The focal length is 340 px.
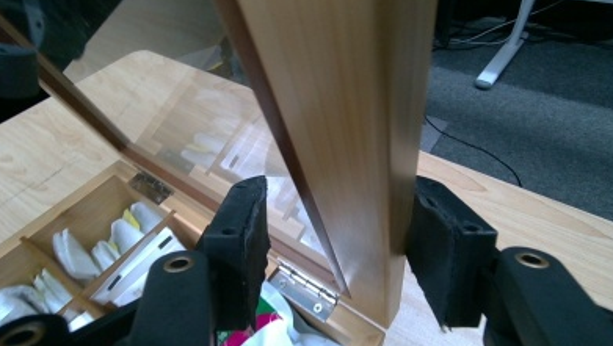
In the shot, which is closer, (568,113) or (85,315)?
(85,315)

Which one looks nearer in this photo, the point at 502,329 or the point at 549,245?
the point at 502,329

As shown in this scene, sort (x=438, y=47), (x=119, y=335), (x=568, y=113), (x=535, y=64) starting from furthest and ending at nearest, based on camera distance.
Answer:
(x=438, y=47) > (x=535, y=64) > (x=568, y=113) > (x=119, y=335)

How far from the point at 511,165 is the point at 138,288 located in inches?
49.83

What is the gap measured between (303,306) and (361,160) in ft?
0.452

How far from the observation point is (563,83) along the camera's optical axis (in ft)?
4.719

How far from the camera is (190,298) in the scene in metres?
0.057

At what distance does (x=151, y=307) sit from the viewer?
0.055 m

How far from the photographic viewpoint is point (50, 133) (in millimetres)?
420

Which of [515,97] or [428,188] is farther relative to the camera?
[515,97]

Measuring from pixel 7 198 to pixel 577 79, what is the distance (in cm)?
188.6

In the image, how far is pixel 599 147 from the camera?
1.188 m

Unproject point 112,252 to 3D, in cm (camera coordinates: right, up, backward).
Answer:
(-14.1, -5.8, -24.6)

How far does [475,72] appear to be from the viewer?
5.063 ft

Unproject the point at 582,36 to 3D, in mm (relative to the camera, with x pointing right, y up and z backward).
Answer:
(1315, 650, -1620)

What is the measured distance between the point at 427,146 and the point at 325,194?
127.8 cm

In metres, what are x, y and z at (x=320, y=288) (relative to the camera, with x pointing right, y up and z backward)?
(0.007, -0.062, -0.180)

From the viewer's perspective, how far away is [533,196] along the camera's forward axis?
0.295 metres

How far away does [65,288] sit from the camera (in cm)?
19.4

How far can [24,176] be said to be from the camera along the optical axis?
1.220 feet

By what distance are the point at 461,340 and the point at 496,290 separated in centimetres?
19.2

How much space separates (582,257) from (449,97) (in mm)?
1311

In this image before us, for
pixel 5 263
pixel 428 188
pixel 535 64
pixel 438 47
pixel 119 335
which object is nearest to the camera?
pixel 119 335
